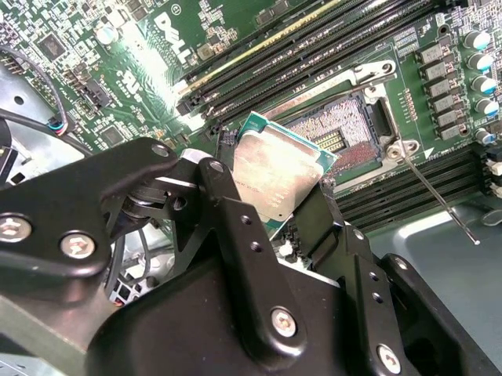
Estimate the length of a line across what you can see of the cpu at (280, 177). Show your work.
Actual size ≈ 4.2 cm
Edge pixels: (237, 141), (305, 197)
Apparent size = √((305 - 237)² + (197 - 141)²) = 88 px
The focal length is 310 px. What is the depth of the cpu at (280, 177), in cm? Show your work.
Depth = focal length × actual size / apparent size = 310 × 4.2 / 88 = 14.8 cm
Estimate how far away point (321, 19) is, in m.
0.161
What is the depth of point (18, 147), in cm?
22.9
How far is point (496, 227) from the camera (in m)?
0.204
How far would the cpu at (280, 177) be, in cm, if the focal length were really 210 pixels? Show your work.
Depth = focal length × actual size / apparent size = 210 × 4.2 / 88 = 10.0 cm
